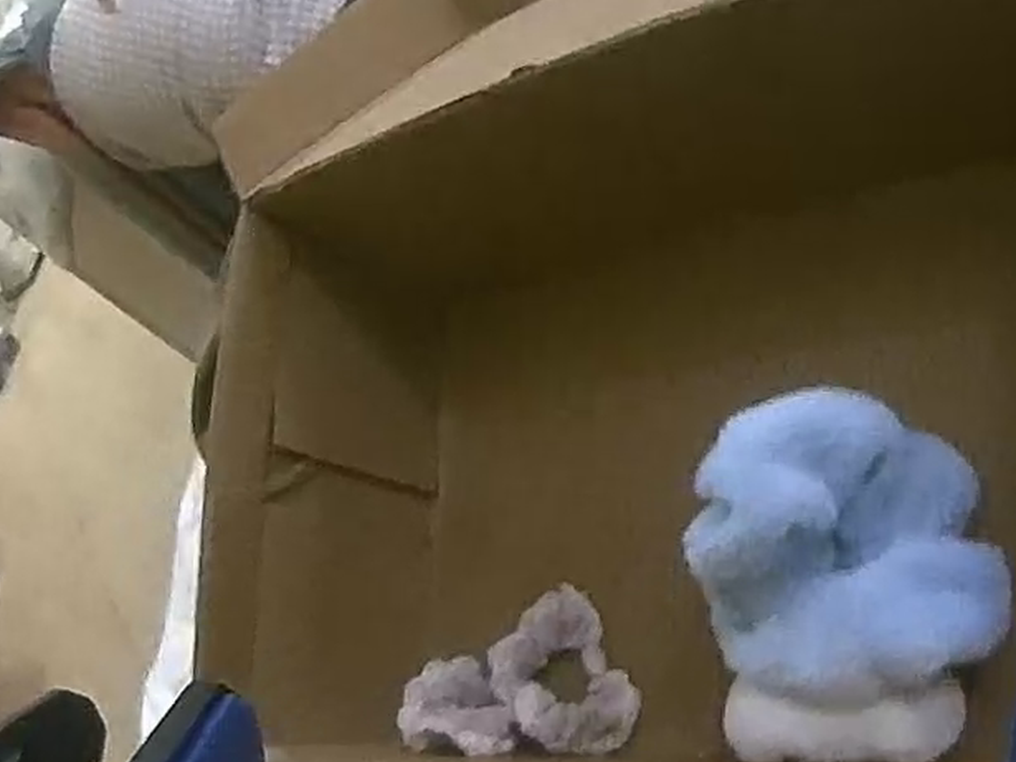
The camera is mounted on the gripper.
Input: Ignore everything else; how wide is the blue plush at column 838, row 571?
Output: Around 0.075 metres.
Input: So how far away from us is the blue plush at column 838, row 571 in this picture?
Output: Around 0.240 metres.
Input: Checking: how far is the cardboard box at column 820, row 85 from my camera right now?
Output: Around 0.260 metres.
